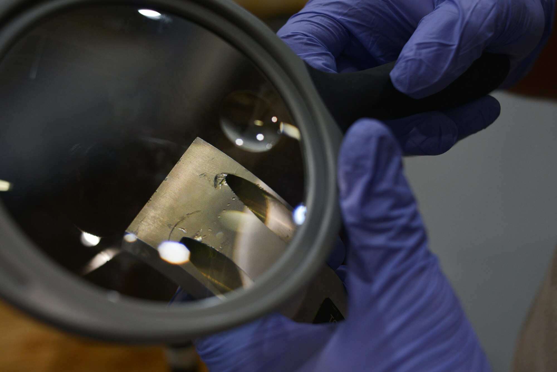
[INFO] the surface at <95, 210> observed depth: 16 cm
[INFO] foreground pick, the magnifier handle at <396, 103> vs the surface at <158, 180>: The surface at <158, 180>
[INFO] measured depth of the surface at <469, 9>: 23 cm
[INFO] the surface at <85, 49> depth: 17 cm
